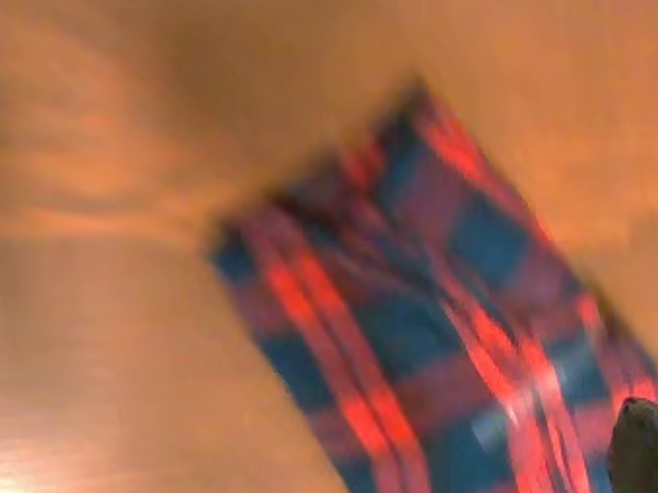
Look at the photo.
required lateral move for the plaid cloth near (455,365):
right
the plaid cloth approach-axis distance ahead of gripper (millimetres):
226
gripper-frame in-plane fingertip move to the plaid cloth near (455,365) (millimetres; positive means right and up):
(91, -161)
